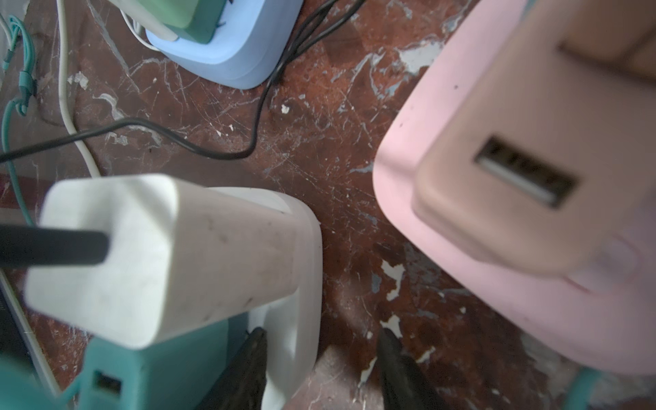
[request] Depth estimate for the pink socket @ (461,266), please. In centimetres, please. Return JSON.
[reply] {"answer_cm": 7.4}
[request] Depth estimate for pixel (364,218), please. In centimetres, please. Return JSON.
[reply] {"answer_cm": 11.8}
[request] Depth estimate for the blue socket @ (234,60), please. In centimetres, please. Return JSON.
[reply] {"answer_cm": 12.7}
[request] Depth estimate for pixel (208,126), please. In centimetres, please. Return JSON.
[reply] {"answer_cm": 16.7}
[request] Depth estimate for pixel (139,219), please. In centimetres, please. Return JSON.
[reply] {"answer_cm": 4.7}
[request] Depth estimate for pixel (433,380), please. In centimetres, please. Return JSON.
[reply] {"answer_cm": 10.0}
